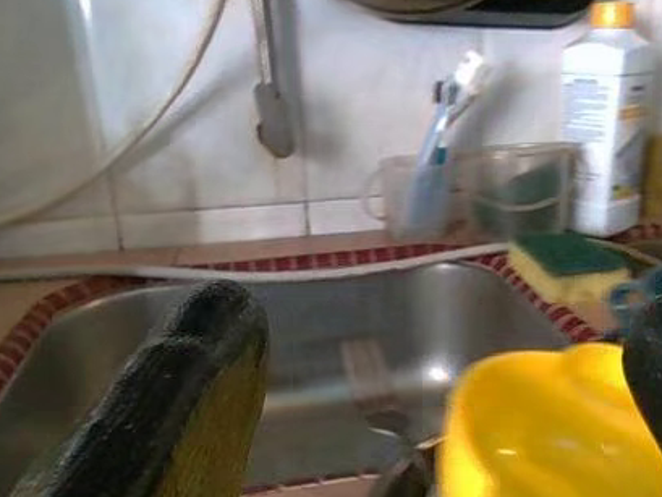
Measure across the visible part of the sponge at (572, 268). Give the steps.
Physical size ≈ 9.4 cm
Edges: (513, 268), (627, 268)
Apparent size = 627 − 513 = 114 px
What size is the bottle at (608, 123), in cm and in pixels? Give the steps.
Physical size ≈ 22.7 cm
Edges: (608, 2), (608, 235)
Apparent size = 235 − 2 = 233 px
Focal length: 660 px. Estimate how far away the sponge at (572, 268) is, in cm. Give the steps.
Distance from the camera = focal length × physical size / apparent size = 660 × 9.4 / 114 = 54.4 cm
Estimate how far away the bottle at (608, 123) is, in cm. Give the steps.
Distance from the camera = focal length × physical size / apparent size = 660 × 22.7 / 233 = 64.3 cm
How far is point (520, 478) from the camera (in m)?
0.27
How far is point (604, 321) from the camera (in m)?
0.49
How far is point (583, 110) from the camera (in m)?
0.65
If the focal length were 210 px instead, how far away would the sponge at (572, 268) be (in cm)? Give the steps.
Distance from the camera = focal length × physical size / apparent size = 210 × 9.4 / 114 = 17.3 cm
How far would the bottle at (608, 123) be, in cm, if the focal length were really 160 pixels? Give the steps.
Distance from the camera = focal length × physical size / apparent size = 160 × 22.7 / 233 = 15.6 cm
